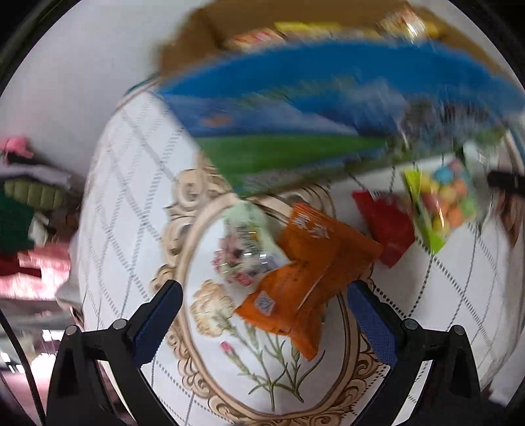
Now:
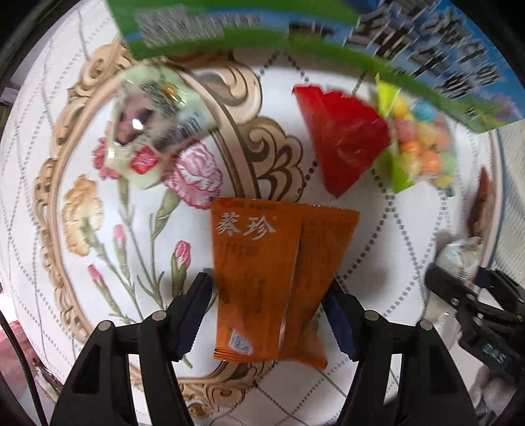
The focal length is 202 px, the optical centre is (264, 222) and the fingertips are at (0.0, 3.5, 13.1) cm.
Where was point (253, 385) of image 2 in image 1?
[348, 409]
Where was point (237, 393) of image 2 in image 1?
[335, 419]
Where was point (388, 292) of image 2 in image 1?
[440, 321]
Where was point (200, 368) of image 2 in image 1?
[310, 401]
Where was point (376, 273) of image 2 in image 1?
[430, 307]
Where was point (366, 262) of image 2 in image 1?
[421, 304]
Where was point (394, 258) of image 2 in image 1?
[441, 292]
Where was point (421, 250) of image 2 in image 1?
[462, 279]
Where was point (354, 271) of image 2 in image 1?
[412, 313]
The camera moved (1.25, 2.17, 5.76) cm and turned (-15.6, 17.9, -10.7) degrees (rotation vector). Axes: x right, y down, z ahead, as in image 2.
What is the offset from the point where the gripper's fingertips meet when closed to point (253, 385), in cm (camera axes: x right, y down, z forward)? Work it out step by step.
Same point in image 1: (348, 409)
Lens distortion: too large to triangulate
Estimated depth ≈ 12.5 cm
Right of the camera ≈ -0.9 cm
Down from the camera ≈ 13.4 cm
From the fingertips = (right, down, depth) - fingertips = (-0.9, 13.4, 12.5) - (0.0, 3.5, 13.1) = (-0.9, 9.9, -0.6) cm
Is that point where the fingertips would close? no
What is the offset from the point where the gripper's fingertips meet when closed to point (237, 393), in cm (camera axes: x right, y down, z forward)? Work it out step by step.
Same point in image 1: (335, 419)
Lens distortion: too large to triangulate
Estimated depth ≈ 12.5 cm
Right of the camera ≈ -2.3 cm
Down from the camera ≈ 14.7 cm
From the fingertips = (right, down, depth) - fingertips = (-2.3, 14.7, 12.5) - (0.0, 3.5, 13.1) = (-2.3, 11.2, -0.6) cm
Is that point where the fingertips would close? no
